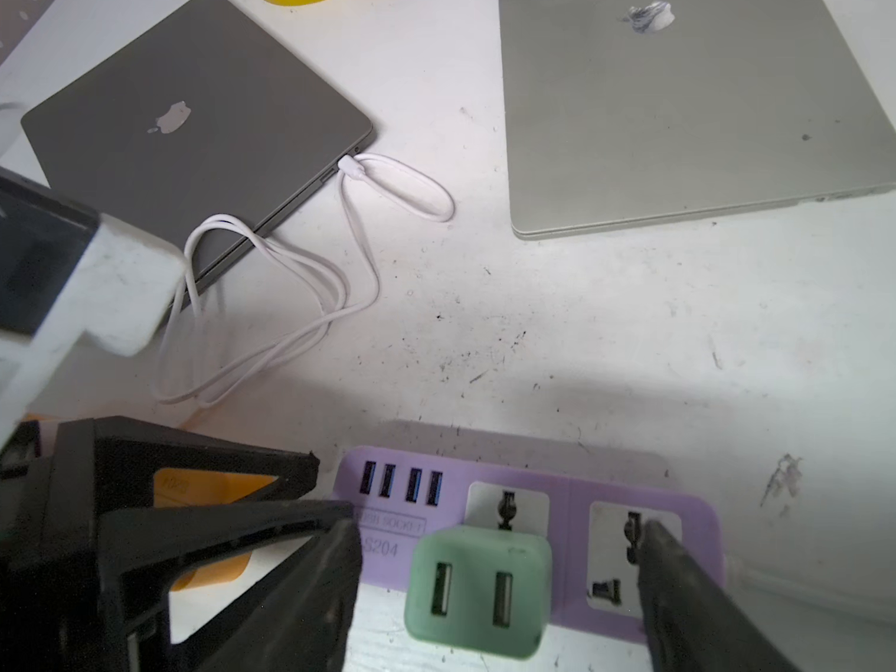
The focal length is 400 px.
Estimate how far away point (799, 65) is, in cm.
24.6
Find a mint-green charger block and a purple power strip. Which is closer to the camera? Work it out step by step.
Mint-green charger block: at (478, 590), depth ≈ 11.8 cm
Purple power strip: at (539, 482), depth ≈ 16.3 cm
Depths: 11.8 < 16.3
Closer to the camera: mint-green charger block
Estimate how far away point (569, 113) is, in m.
0.26
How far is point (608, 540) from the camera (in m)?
0.15
